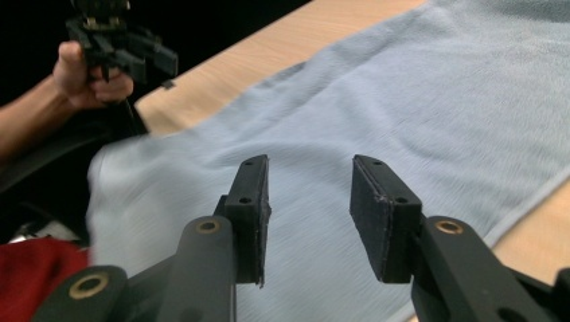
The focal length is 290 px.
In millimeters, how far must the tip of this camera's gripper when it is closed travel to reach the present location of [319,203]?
139

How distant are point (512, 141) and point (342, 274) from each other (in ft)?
0.568

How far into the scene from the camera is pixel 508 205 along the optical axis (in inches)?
7.62

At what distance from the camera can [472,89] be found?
29.2 cm

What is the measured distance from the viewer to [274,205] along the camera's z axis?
260 millimetres

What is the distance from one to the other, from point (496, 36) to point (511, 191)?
0.792ft

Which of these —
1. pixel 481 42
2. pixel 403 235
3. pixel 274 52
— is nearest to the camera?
pixel 403 235

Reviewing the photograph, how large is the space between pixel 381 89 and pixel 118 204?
1.021 feet

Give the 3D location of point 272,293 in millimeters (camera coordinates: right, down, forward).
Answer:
(-8, 92, 202)

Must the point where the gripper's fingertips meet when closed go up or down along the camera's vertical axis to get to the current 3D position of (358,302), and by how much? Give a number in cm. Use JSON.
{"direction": "down", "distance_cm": 8.1}

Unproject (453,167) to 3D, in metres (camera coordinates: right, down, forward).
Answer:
(0.132, 0.005, 0.227)

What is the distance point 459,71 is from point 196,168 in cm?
31.0

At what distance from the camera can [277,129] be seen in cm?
34.1

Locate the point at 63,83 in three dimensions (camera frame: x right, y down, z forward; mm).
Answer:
(-286, -100, 375)

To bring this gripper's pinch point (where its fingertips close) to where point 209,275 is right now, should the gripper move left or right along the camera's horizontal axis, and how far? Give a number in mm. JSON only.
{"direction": "left", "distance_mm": 23}

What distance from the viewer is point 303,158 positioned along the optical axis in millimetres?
292

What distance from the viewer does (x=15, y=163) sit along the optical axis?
44.6 cm

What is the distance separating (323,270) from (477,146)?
0.523 feet

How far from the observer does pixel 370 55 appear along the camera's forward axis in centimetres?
40.7

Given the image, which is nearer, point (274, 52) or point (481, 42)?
point (481, 42)

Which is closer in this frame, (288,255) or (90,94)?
(288,255)

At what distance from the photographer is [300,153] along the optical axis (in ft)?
0.979

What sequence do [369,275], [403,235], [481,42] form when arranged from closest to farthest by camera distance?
[403,235] < [369,275] < [481,42]

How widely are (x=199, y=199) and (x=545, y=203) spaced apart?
0.270 meters

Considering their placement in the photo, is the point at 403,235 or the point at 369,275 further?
the point at 369,275

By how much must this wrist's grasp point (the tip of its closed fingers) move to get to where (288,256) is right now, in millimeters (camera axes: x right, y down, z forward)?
(-6, 65, 105)

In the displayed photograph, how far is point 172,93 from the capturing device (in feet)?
1.796
